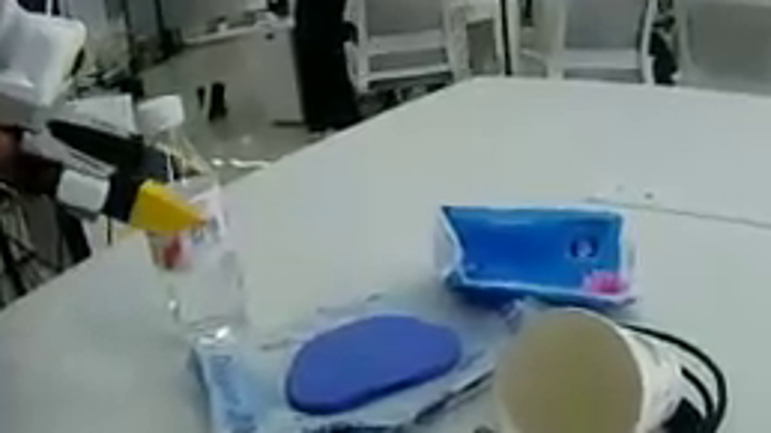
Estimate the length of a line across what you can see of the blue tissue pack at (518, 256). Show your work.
True size ~ 13.8 cm
Opposite edges: (442, 254), (631, 259)
Size in the image = sqrt((631 - 442)**2 + (259 - 254)**2) = 189 px
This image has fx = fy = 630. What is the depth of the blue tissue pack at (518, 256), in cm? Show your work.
Depth = focal length * true size / size in the image = 630 * 13.8 / 189 = 46.0 cm
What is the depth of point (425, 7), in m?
2.843
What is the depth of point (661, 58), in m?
2.596
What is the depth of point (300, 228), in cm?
61.4
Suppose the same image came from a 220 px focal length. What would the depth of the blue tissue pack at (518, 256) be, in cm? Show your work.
Depth = focal length * true size / size in the image = 220 * 13.8 / 189 = 16.1 cm
